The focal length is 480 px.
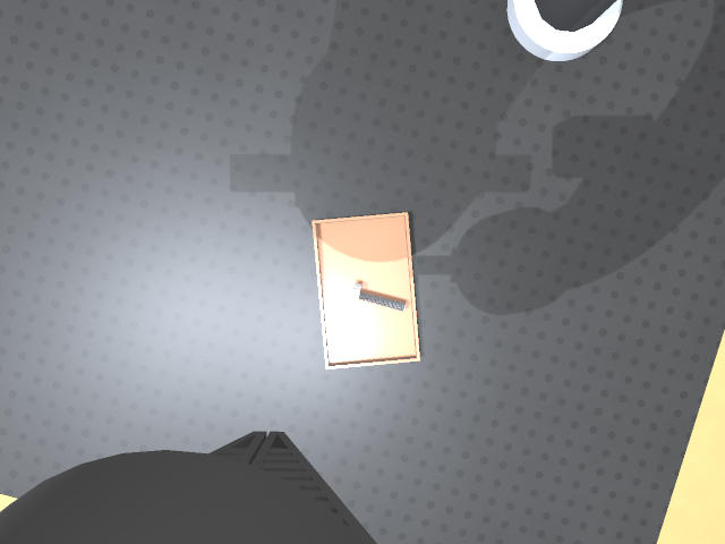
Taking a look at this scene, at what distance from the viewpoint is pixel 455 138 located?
41.3 cm

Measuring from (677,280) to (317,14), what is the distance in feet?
1.275

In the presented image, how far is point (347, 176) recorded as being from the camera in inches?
16.25

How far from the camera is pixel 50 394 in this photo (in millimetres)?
418

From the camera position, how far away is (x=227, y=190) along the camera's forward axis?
412 millimetres

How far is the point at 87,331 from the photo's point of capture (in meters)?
0.416

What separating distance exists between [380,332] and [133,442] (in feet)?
0.782

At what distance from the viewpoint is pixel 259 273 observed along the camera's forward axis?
41.6 centimetres

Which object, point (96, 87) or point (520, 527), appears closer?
point (96, 87)

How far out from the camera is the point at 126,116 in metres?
0.407

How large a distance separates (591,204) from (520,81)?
0.123 meters

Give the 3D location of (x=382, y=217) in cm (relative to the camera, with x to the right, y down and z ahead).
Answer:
(1.7, -4.6, 40.3)

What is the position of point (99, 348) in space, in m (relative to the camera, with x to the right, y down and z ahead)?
(-0.229, 0.067, 0.417)

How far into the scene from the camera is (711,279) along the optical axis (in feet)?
1.386

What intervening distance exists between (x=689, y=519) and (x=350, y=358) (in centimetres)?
151.7

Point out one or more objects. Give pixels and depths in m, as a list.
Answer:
- tray [378,273]: 0.415 m
- bolt [374,299]: 0.404 m
